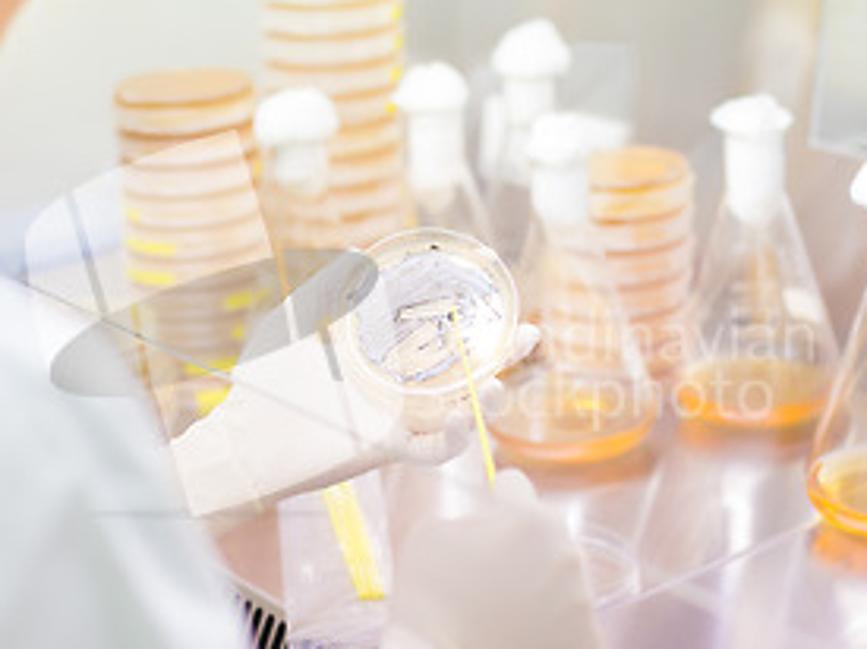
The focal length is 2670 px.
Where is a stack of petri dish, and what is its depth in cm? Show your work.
Pixel: (190, 228)
Edges: (187, 70), (190, 420)
Apparent span = √((190 − 187)² + (420 − 70)²) = 350 px
Actual span ≈ 19.5 cm
Depth = focal length × actual span ÷ apparent span = 2670 × 19.5 ÷ 350 = 148.8 cm
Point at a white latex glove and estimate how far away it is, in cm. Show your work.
Pixel: (307, 430)
Edges: (174, 458), (534, 344)
Apparent span = √((534 − 174)² + (458 − 344)²) = 378 px
Actual span ≈ 18.1 cm
Depth = focal length × actual span ÷ apparent span = 2670 × 18.1 ÷ 378 = 127.8 cm
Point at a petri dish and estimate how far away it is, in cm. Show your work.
Pixel: (427, 329)
Edges: (398, 407), (465, 237)
Apparent span = √((465 − 398)² + (407 − 237)²) = 183 px
Actual span ≈ 8.9 cm
Depth = focal length × actual span ÷ apparent span = 2670 × 8.9 ÷ 183 = 129.9 cm
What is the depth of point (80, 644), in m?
0.93
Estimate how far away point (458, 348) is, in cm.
129.4
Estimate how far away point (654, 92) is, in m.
1.77
